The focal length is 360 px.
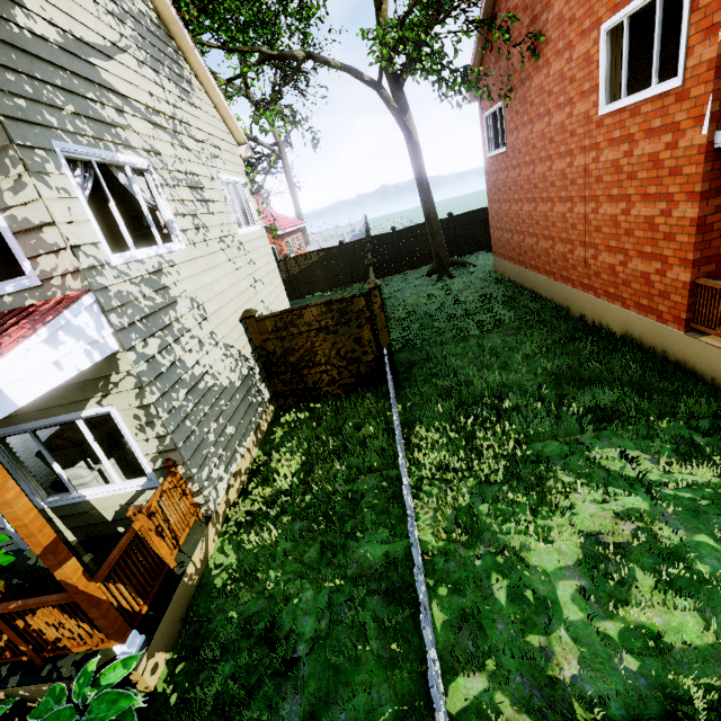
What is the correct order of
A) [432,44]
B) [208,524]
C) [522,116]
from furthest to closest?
[522,116], [432,44], [208,524]

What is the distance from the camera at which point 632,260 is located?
7.01 metres

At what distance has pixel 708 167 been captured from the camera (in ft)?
17.0

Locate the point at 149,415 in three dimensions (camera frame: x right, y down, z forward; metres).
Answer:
(-2.79, 0.72, 4.76)

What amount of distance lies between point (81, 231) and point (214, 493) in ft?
13.0

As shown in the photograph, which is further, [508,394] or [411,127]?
[411,127]

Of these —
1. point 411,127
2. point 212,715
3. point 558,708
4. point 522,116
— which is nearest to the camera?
point 558,708

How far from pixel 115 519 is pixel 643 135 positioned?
10602 mm

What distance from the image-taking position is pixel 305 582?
14.7ft

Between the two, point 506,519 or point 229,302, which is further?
point 229,302

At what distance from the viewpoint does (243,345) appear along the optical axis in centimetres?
788

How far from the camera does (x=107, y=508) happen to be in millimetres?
5441

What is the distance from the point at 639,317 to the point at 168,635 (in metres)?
9.24

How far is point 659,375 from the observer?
638 cm

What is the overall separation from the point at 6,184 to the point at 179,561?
187 inches

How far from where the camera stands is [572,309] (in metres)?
9.67

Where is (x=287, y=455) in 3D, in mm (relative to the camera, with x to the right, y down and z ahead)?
(-1358, 1779, 6738)

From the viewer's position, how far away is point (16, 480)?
5.22 meters

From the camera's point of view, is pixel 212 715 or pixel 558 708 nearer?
pixel 558 708

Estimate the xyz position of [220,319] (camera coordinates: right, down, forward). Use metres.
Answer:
(-2.74, -0.80, 7.05)

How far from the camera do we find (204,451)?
558 cm

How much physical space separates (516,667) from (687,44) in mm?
8000

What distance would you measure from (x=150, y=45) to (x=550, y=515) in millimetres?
10191
